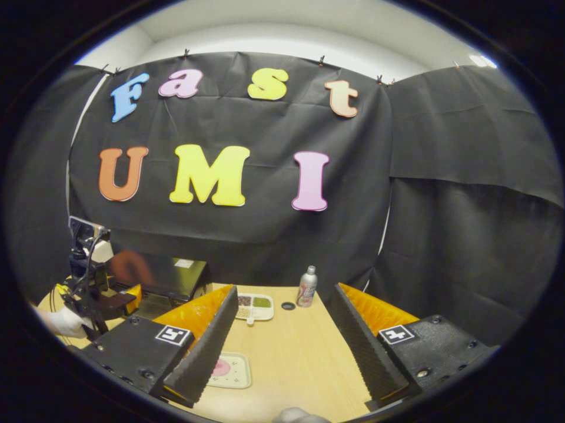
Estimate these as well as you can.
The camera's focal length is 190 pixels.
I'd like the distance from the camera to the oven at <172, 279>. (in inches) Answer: 15.4 inches.
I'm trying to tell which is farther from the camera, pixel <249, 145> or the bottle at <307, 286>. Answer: Pixel <249, 145>.
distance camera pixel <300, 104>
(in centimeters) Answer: 74.0 centimeters.
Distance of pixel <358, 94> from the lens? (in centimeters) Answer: 75.5 centimeters.
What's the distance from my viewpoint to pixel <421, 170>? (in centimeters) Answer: 62.8 centimeters.
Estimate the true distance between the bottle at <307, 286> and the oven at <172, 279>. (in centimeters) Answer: 41.7 centimeters.
